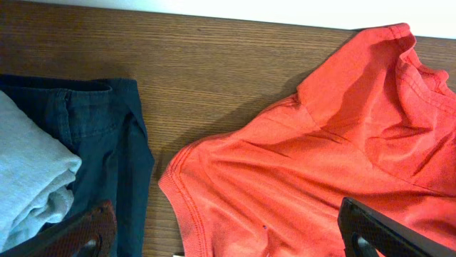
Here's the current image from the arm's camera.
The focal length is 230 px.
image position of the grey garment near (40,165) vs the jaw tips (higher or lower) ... Higher.
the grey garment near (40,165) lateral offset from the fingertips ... Left: 5.0 inches.
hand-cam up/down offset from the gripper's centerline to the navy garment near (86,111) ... Up: 0.1 inches.
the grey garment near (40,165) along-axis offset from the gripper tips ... 2.3 inches.
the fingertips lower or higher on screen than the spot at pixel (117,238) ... Higher.
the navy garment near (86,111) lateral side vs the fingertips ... Left.
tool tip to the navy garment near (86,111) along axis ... 4.1 inches.
